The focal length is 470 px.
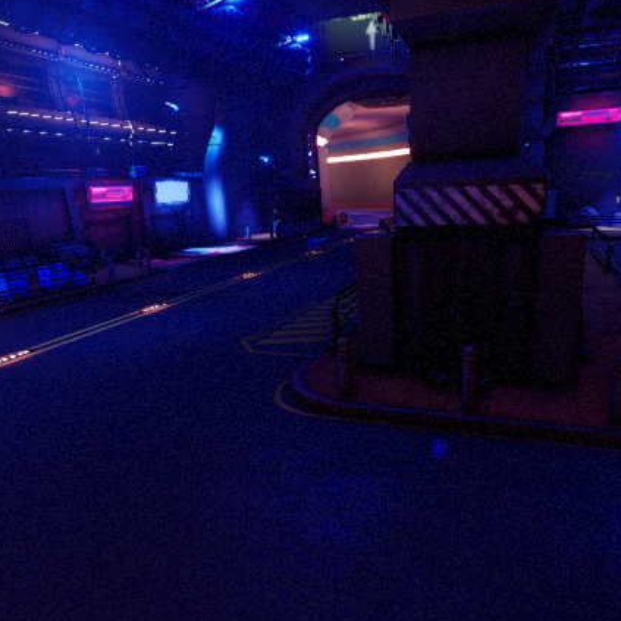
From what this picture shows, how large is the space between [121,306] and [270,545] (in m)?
14.6

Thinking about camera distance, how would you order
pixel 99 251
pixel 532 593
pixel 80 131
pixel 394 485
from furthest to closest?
pixel 80 131 > pixel 99 251 > pixel 394 485 > pixel 532 593

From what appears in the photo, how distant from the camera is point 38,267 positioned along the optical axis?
2070cm

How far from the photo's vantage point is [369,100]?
4327cm

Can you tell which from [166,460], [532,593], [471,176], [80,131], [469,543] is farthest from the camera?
[80,131]

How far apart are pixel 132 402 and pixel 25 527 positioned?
3495 millimetres

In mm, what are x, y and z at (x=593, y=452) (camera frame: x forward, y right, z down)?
(6208, 4083, 2053)

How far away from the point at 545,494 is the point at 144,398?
24.4 feet

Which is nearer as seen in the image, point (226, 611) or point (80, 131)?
point (226, 611)

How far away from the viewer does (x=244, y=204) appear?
130ft

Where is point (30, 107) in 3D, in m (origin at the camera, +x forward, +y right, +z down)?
(31.33, -16.59, -12.11)

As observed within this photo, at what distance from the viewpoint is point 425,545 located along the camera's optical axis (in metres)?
4.94

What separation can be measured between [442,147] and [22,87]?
32.4m

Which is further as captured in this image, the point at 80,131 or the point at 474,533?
the point at 80,131

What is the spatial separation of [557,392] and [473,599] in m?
4.68

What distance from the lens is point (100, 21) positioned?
76.5 feet

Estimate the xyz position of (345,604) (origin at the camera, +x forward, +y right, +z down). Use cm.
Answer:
(436, 35, 282)

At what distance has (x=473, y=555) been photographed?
15.4 ft

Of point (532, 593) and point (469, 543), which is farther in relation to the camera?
point (469, 543)

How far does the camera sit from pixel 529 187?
7.83 metres

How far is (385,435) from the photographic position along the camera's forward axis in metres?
7.31

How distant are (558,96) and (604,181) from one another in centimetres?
675

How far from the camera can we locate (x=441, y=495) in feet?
18.8
